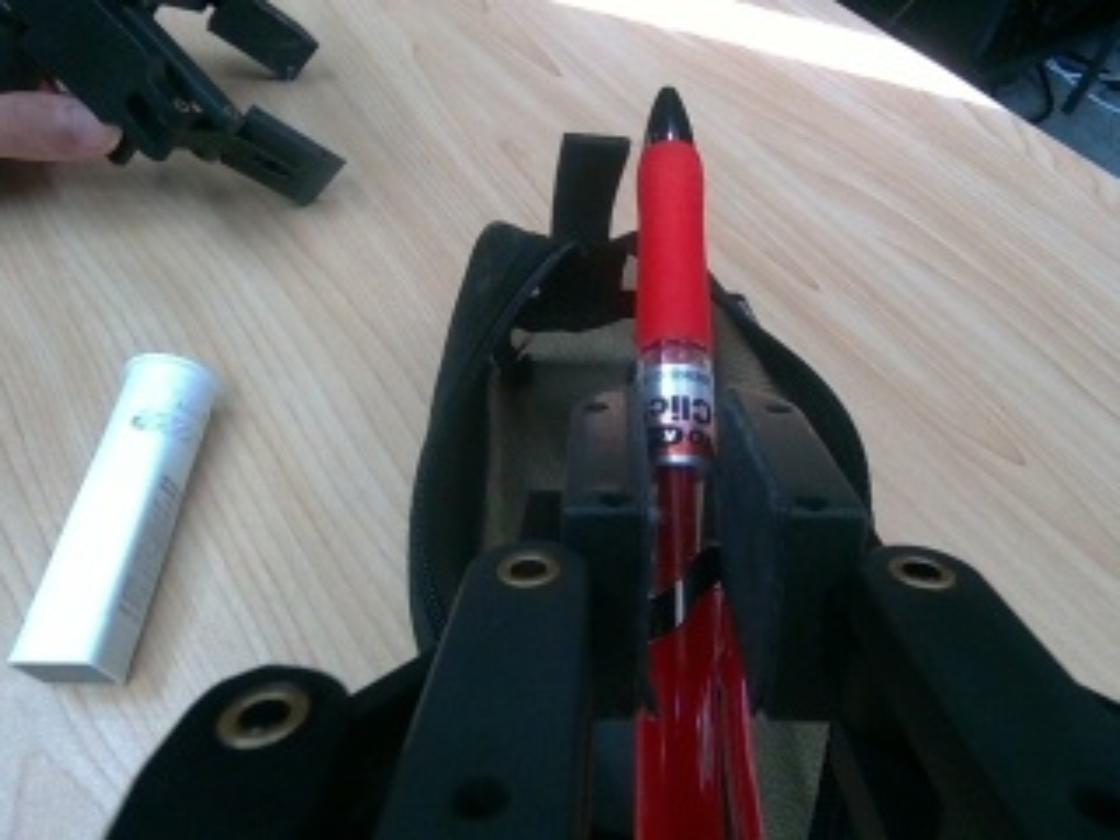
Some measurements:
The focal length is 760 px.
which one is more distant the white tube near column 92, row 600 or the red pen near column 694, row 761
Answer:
The more distant is the white tube.
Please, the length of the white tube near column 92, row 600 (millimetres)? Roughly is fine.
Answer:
I make the white tube near column 92, row 600 about 89 mm.
